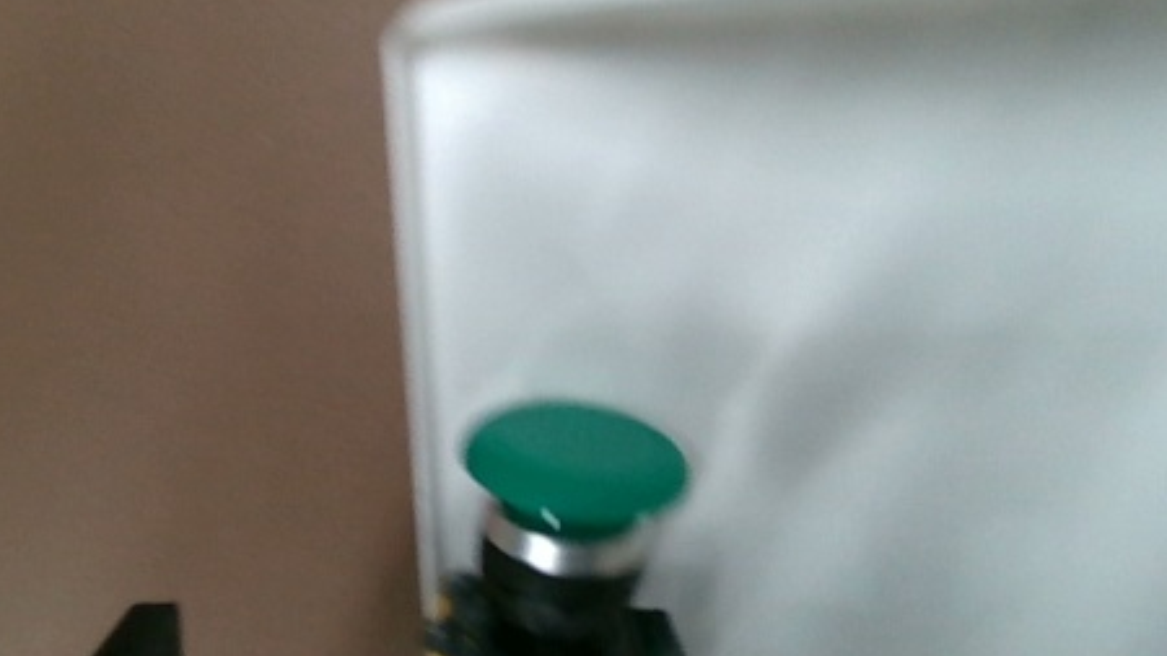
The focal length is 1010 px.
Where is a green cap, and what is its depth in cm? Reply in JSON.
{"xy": [574, 468], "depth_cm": 17.0}
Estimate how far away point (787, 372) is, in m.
0.220
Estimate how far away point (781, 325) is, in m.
0.219
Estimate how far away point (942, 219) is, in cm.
20.7
